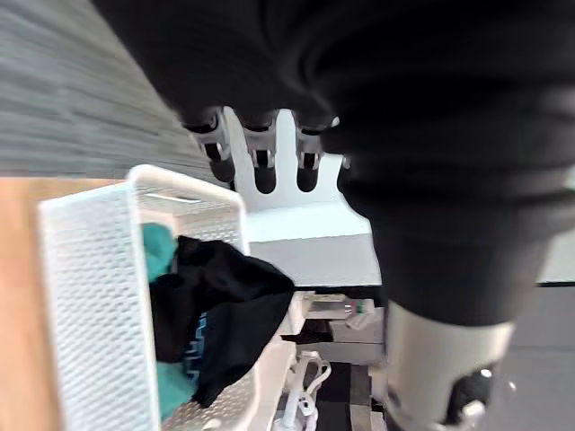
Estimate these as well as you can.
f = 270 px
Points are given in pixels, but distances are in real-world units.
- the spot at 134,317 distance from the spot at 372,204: 10.8 inches.
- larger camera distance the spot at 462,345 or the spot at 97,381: The spot at 97,381.
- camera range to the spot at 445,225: 2.4 inches.
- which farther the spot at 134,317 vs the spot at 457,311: The spot at 134,317.
